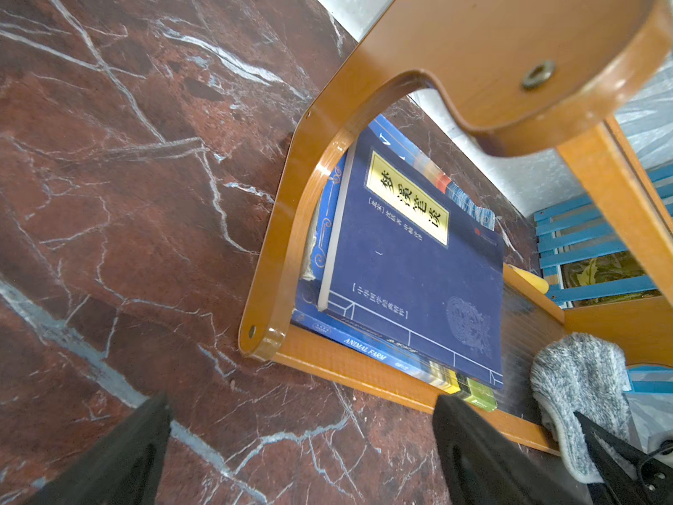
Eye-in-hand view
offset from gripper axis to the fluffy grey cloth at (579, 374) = 298 millimeters to the right, 158 millimeters down
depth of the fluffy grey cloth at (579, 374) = 302 millimeters
